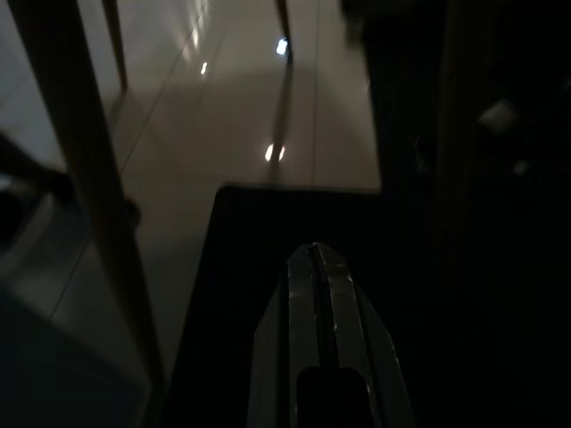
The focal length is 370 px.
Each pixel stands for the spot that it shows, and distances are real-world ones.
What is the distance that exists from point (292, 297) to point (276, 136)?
1.049 metres

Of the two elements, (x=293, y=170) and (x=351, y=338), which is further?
(x=293, y=170)

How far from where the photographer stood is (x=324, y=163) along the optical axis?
102.0 centimetres

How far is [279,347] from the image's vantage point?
7.7 centimetres

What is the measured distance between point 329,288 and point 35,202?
1147 mm

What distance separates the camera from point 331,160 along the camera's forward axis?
1025mm

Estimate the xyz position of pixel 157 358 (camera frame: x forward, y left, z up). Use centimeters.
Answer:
(66.7, 24.1, -26.3)

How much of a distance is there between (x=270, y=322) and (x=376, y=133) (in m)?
1.090

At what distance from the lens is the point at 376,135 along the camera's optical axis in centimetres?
109.6

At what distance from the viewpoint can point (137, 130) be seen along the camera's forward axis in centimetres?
117.0

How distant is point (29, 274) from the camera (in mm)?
856

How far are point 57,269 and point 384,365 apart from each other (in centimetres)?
97.9

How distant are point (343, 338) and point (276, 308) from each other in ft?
0.062

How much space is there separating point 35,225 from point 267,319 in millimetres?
1075

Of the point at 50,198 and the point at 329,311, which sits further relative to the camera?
the point at 50,198

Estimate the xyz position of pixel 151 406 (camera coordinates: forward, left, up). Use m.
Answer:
(0.633, 0.239, -0.334)

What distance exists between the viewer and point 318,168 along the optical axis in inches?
39.63

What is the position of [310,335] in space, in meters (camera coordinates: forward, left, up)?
(0.076, -0.005, -0.025)

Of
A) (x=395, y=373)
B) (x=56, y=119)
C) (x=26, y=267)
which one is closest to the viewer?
(x=395, y=373)

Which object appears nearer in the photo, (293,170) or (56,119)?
(56,119)

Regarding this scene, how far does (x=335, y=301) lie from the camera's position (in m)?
0.078

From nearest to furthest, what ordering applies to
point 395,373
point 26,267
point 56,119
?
point 395,373 < point 56,119 < point 26,267

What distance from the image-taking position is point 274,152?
105.1cm
